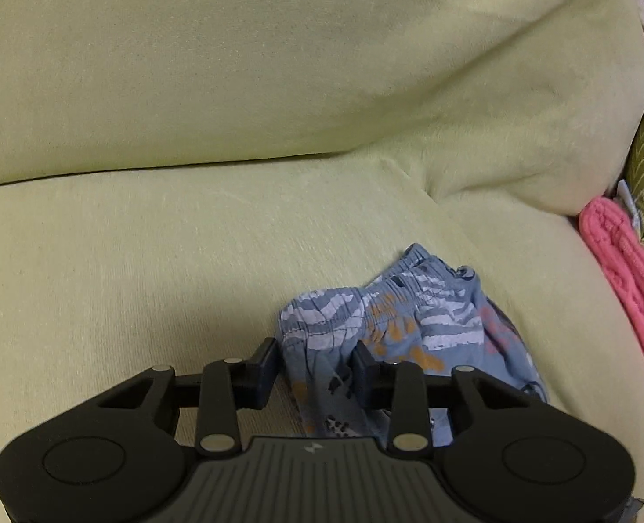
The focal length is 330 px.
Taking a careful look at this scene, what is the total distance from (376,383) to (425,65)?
0.248 m

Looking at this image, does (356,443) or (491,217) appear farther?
(491,217)

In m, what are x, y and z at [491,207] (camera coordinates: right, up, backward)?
(0.212, 0.070, -0.367)

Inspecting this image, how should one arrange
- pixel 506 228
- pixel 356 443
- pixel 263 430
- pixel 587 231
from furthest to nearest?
pixel 587 231, pixel 506 228, pixel 263 430, pixel 356 443

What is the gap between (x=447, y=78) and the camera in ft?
0.818

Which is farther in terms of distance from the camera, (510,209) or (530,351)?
(510,209)

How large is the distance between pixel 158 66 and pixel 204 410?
0.202 m

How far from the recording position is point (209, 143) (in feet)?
0.758

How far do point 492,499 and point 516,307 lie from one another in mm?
261

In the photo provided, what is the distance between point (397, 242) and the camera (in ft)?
0.828

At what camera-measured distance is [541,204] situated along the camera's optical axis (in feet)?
1.375

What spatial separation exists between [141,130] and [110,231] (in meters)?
0.079

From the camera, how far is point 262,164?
0.268 m

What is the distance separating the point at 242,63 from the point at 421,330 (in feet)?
0.664

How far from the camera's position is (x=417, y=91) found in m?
0.258

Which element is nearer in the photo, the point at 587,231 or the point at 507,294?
the point at 507,294

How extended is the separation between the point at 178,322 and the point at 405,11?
0.827ft

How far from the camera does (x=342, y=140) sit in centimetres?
29.7

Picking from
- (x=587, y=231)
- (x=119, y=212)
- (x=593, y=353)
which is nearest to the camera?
(x=119, y=212)

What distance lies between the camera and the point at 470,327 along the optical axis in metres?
0.183

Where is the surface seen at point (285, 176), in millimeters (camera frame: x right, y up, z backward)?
(-30, 71, -265)

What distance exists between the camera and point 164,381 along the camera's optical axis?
8.3cm

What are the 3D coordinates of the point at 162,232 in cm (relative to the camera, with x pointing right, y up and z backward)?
(-9.8, 1.9, -18.5)
